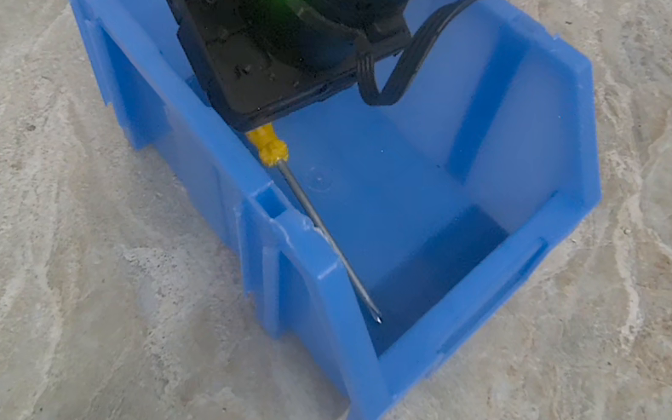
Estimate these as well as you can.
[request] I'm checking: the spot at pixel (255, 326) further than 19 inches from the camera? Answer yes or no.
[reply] no
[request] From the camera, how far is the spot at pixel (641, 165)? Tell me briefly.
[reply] 14.4 inches.
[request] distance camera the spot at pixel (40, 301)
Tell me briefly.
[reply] That's 11.5 inches.
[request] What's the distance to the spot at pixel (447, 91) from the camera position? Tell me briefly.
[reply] It's about 12.2 inches away.
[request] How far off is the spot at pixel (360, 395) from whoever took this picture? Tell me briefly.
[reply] Approximately 8.7 inches.
